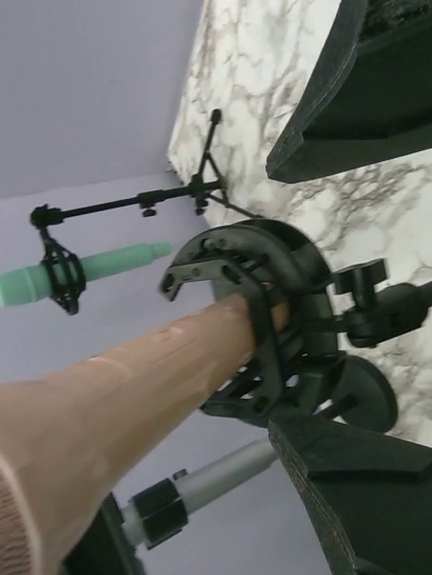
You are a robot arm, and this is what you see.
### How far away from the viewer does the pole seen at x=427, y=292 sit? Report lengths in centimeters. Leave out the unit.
19.9

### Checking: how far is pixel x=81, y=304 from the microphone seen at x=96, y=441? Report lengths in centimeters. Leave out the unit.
61.3

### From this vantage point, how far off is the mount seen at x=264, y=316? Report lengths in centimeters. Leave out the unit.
18.5

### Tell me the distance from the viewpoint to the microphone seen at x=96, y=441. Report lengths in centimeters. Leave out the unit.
10.1

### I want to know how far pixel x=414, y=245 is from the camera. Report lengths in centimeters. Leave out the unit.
44.0

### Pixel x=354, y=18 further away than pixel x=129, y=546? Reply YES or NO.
NO

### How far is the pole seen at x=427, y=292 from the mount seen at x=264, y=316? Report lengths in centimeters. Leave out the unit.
8.1

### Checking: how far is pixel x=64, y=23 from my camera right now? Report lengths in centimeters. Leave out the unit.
56.2

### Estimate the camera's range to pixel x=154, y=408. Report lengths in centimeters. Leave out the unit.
12.3

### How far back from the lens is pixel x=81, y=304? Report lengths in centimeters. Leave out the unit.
68.5

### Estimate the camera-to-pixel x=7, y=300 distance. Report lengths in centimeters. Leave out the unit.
49.8

